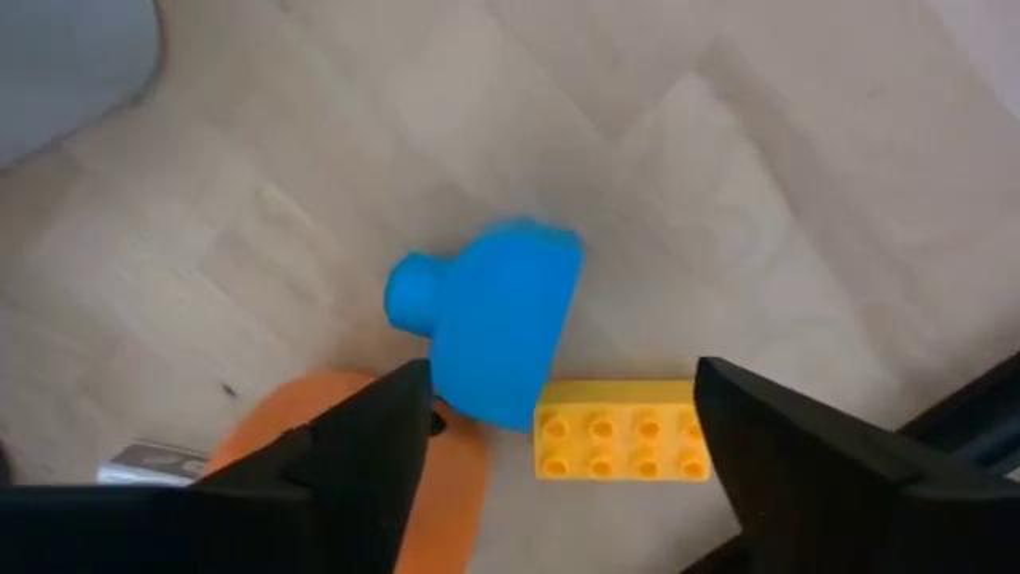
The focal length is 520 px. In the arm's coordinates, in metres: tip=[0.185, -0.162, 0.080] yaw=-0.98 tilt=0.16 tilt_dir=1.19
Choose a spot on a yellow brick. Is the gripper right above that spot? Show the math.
Yellow brick: at (617, 431)
Spot straight below the gripper: (562, 313)
Gap right in the image ~ 0.020 m
Gap up in the image ~ -0.045 m
Image right, in the arm's axes = (cos(yaw), sin(yaw)) = (cos(-0.98), sin(-0.98)) = (0.557, -0.830)
Image up, in the arm's axes = (-sin(yaw), cos(yaw)) = (0.830, 0.557)
Move = gap right * image right + gap up * image up = 0.020 * (0.557, -0.830) + (-0.045) * (0.830, 0.557) = (-0.026, -0.042) m
Goal = tip + move = (0.185, -0.162) + (-0.026, -0.042) = (0.159, -0.204) m
Length of the move = sqrt((-0.026)**2 + (-0.042)**2) = 0.049 m
Lined up (within 0.02 m)? 0.049 >= 0.02, so no
